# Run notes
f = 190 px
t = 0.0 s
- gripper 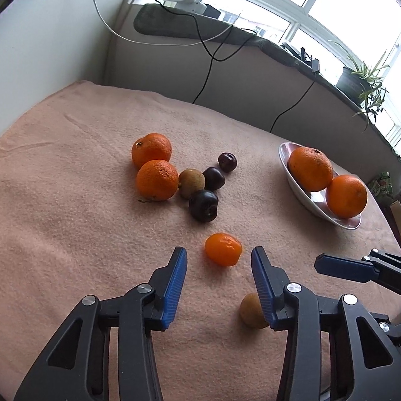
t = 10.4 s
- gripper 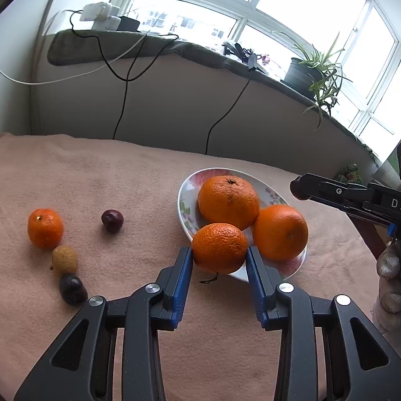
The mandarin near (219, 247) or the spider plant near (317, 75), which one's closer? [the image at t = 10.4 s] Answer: Looks like the mandarin.
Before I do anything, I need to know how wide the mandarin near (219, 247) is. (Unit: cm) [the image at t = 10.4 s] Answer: About 3.4 centimeters.
